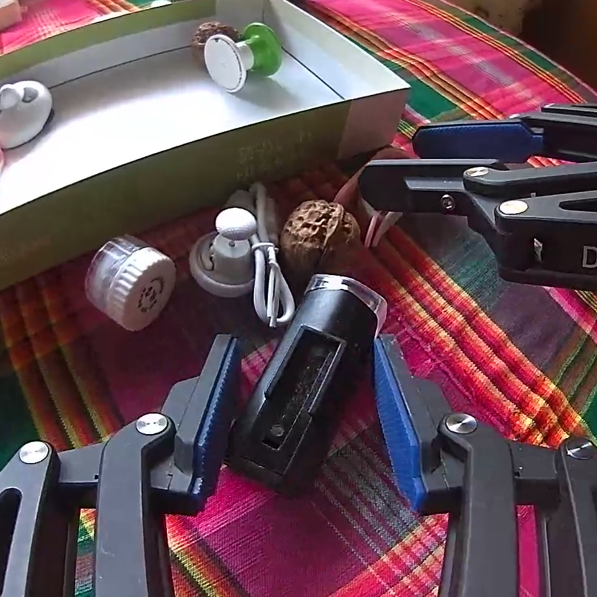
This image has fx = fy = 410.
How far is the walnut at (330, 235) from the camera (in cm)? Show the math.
True size: about 3.0 cm
Edges: (281, 260), (358, 222)
Apparent size = sqrt((358 - 281)^2 + (260 - 222)^2) = 86 px
Depth = focal length * true size / apparent size = 410 * 3.0 / 86 = 14.3 cm
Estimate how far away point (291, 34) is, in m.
0.234
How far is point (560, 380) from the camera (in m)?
0.130
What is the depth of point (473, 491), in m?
0.056
